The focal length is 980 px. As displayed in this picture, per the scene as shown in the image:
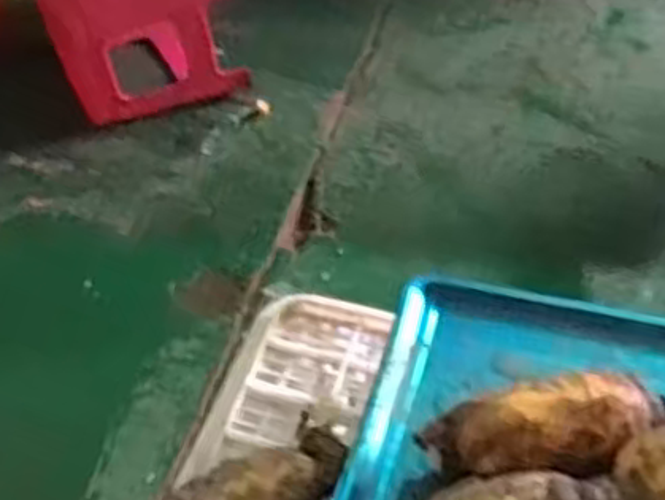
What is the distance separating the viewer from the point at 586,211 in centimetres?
143.8

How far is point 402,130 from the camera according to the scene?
60.99 inches

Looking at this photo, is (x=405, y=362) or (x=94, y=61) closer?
(x=405, y=362)

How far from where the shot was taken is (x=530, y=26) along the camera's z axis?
1.789 metres

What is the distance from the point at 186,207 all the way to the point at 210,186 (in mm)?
57

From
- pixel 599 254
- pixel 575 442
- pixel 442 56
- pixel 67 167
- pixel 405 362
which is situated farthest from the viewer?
pixel 442 56

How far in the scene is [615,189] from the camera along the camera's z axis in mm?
1473

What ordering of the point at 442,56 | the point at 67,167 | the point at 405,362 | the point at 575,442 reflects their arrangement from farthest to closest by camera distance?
the point at 442,56
the point at 67,167
the point at 405,362
the point at 575,442

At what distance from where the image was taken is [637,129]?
1575 mm

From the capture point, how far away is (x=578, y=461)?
581 millimetres

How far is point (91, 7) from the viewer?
1.496 m

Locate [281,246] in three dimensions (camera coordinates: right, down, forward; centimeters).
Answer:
(-7.1, -0.5, 135.8)

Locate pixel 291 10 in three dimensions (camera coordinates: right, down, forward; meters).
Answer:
(-0.090, -0.526, 2.137)

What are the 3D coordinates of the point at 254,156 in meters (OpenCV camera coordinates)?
(-0.120, -0.145, 1.508)

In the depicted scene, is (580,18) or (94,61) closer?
(94,61)

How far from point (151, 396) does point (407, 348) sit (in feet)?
1.925

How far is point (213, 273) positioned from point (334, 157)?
27.2 centimetres

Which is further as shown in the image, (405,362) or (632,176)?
(632,176)

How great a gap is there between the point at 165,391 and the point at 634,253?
65.5cm

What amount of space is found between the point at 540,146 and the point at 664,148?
185mm

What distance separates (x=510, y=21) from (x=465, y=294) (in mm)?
1180

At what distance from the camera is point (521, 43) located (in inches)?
68.53

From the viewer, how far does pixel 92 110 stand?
1523 mm
